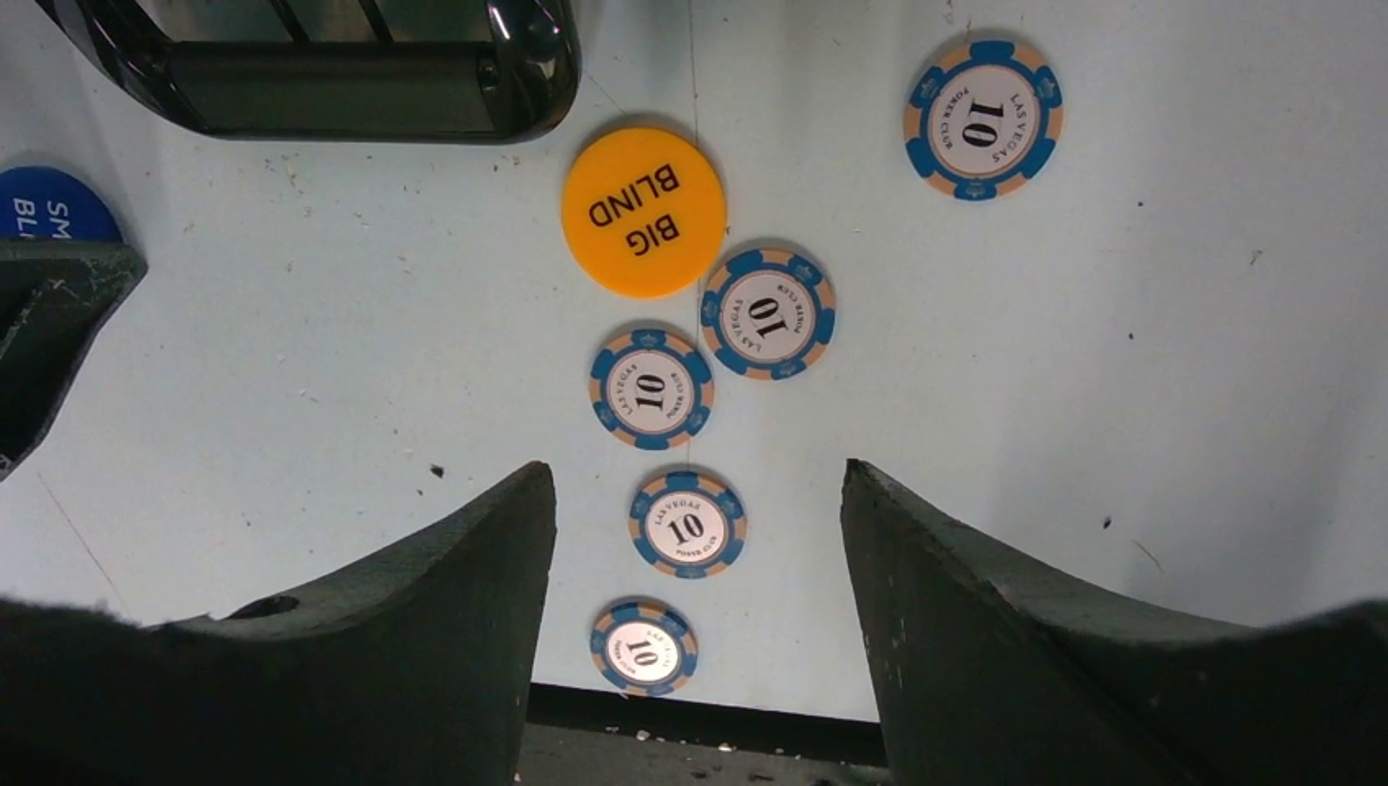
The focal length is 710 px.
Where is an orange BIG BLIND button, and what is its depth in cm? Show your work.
Pixel: (644, 189)
Endpoints: (644, 128), (644, 297)
Size in the image = 297 - 128 = 169 px
Real size ~ 4.8 cm
Depth = focal length * real size / size in the image = 710 * 4.8 / 169 = 20.2 cm
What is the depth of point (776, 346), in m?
0.214
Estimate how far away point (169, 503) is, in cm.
27.0
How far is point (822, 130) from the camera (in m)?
0.193
